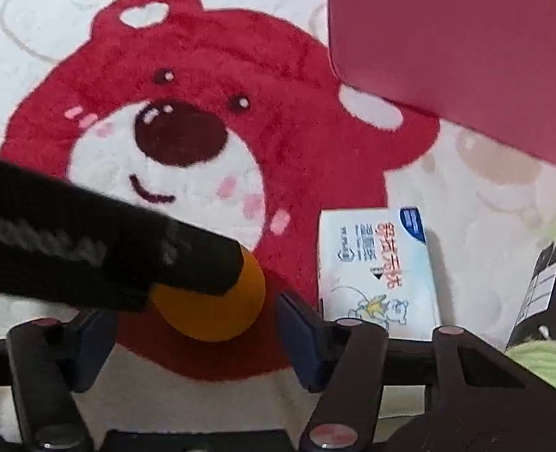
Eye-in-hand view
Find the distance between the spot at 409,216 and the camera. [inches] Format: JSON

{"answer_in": 7.1}

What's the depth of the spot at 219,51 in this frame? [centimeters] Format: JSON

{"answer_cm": 25.6}

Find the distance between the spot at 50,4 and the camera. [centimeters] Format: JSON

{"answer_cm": 30.9}

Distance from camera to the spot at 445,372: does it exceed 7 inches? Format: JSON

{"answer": false}

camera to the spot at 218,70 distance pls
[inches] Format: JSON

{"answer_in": 9.7}

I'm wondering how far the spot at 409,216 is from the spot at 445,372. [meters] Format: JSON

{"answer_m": 0.109}

